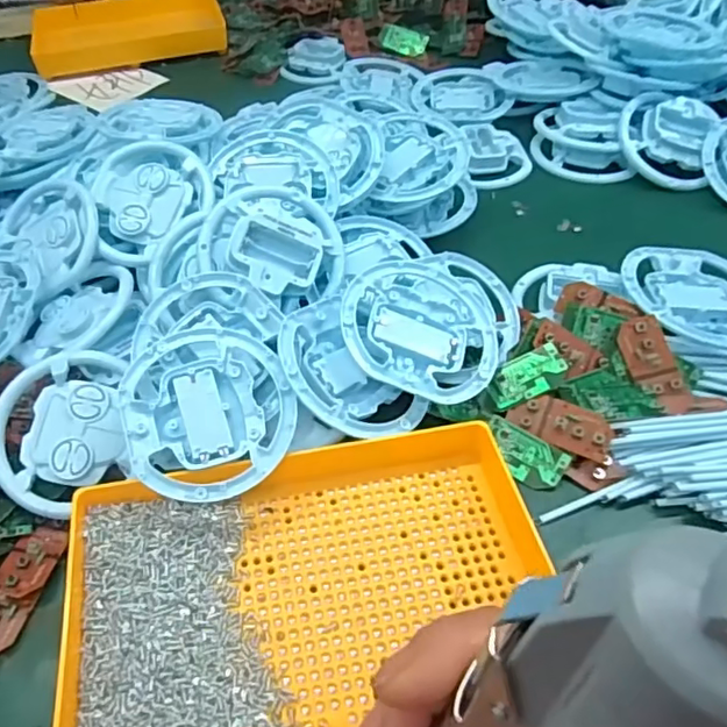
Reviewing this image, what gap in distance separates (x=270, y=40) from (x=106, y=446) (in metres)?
0.623

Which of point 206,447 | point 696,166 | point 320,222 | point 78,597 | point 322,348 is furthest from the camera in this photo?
point 696,166

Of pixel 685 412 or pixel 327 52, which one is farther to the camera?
pixel 327 52

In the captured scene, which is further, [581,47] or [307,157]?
[581,47]

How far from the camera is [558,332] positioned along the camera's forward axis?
1.520 ft

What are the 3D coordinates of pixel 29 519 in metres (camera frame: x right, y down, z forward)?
(-0.205, 0.095, 0.381)

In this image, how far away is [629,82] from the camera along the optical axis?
650 mm

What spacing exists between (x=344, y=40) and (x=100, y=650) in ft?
2.390

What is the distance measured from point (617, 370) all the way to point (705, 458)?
0.077 m

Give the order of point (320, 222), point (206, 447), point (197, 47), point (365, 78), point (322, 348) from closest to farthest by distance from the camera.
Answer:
1. point (206, 447)
2. point (322, 348)
3. point (320, 222)
4. point (365, 78)
5. point (197, 47)

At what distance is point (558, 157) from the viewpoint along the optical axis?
65.1 centimetres

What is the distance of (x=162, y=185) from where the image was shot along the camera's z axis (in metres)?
0.480

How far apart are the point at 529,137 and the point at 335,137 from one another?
25.5 centimetres

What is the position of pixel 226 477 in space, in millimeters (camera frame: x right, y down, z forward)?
(-80, 64, 367)

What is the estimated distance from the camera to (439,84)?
0.717 meters

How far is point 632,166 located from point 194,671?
0.566 metres

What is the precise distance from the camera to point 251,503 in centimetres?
38.9

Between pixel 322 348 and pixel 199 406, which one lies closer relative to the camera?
pixel 199 406

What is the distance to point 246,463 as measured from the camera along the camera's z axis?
372 millimetres

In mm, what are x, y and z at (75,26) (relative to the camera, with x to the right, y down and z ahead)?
(-383, -447, 797)

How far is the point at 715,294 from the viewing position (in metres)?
0.517

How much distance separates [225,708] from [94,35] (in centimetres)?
83.0

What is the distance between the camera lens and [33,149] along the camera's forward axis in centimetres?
57.2
